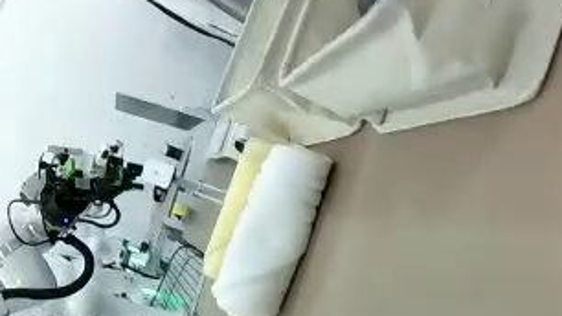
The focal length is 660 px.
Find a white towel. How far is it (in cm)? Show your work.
Location: (274, 228)
Endpoints: (240, 220), (306, 247)
Size in the image = √((306 - 240)² + (247 - 220)²) = 71 px
Actual size ≈ 8.2 cm
Depth = focal length × actual size / size in the image = 660 × 8.2 / 71 = 76.2 cm
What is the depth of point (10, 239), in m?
1.165
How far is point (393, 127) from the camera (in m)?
0.634
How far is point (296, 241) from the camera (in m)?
0.761
